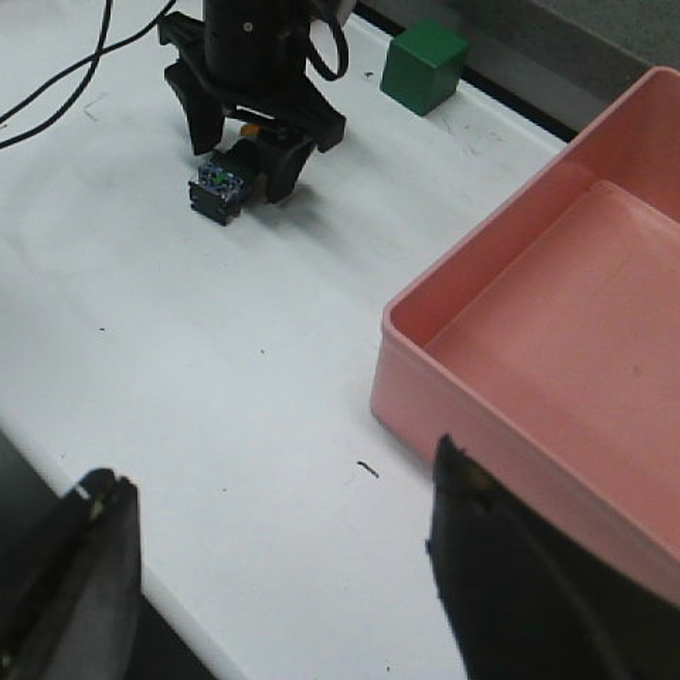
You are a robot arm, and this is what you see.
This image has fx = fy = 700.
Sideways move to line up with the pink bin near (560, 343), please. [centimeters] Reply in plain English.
19.1 cm right to line up with the pink bin near (560, 343).
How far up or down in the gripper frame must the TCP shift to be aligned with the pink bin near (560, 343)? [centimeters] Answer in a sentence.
The up/down offset of the pink bin near (560, 343) from the tool axis, in the end effector's frame, is 10.7 cm down.
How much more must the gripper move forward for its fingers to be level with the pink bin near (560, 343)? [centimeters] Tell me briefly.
Looks like 34.1 cm.
